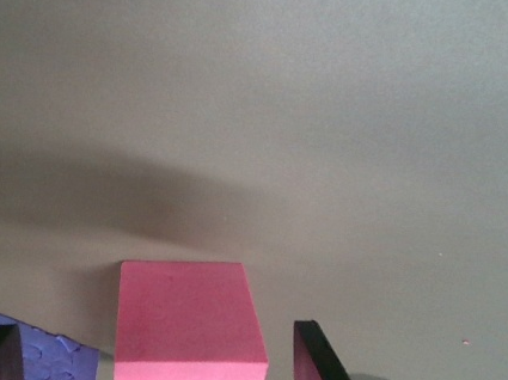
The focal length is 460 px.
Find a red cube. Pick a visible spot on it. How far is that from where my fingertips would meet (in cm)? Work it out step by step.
Where the fingertips would meet: pixel (158, 328), depth: about 16.4 cm
Red cube: pixel (190, 342), depth: about 18.0 cm
Forward = object depth - fingertip depth = 18.0 - 16.4 = 1.6 cm
Right of the fingertips: about 1.1 cm
Down from the fingertips: about 1.2 cm
Total distance = sqrt(forward^2 + right^2 + down^2) = sqrt(1.6^2 + 1.1^2 + 1.2^2) = 2.3 cm
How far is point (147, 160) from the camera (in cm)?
20.0
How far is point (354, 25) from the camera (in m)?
0.18
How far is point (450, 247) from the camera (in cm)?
22.6
